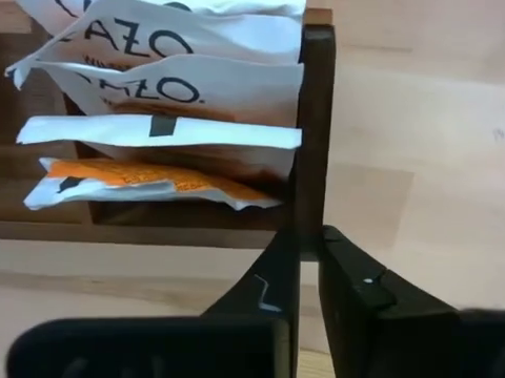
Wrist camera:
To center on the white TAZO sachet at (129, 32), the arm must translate left.
